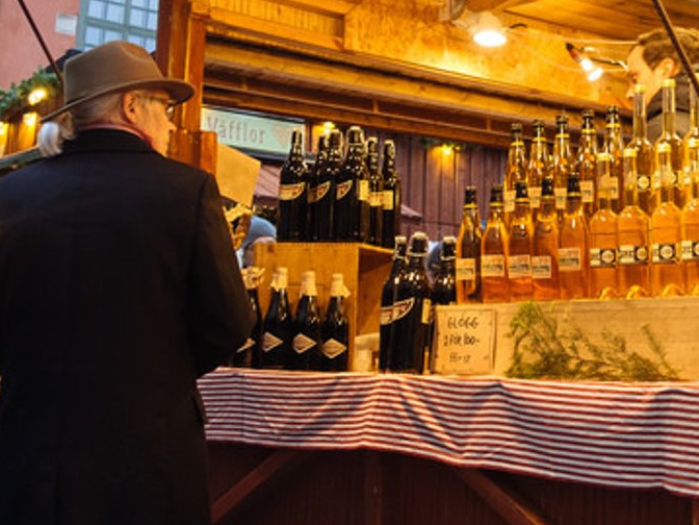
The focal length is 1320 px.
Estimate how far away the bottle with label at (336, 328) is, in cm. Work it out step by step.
Edges: (335, 273), (335, 372)
Actual span ≈ 35.4 cm
Apparent span = 372 − 273 = 99 px
Distance = focal length × actual span / apparent span = 1320 × 35.4 / 99 = 472.0 cm
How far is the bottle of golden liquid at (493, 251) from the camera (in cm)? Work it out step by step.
Edges: (492, 187), (495, 302)
Actual span ≈ 38.7 cm
Apparent span = √((495 − 492)² + (302 − 187)²) = 115 px
Distance = focal length × actual span / apparent span = 1320 × 38.7 / 115 = 444.2 cm
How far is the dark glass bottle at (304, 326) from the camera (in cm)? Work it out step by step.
Edges: (310, 270), (303, 370)
Actual span ≈ 35.9 cm
Apparent span = √((310 − 303)² + (370 − 270)²) = 100 px
Distance = focal length × actual span / apparent span = 1320 × 35.9 / 100 = 473.9 cm
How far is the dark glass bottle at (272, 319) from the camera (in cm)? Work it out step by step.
Edges: (279, 267), (272, 369)
Actual span ≈ 36.7 cm
Apparent span = √((279 − 272)² + (369 − 267)²) = 102 px
Distance = focal length × actual span / apparent span = 1320 × 36.7 / 102 = 474.9 cm
